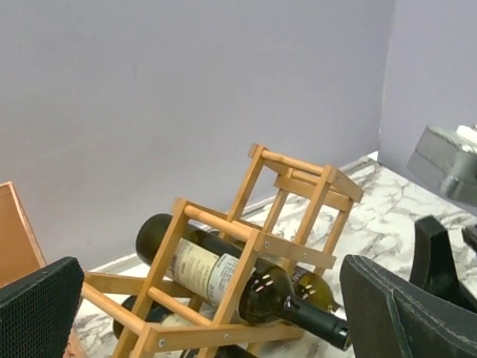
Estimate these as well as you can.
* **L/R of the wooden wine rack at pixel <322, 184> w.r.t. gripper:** right
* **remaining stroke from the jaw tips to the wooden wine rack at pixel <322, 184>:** 297 millimeters
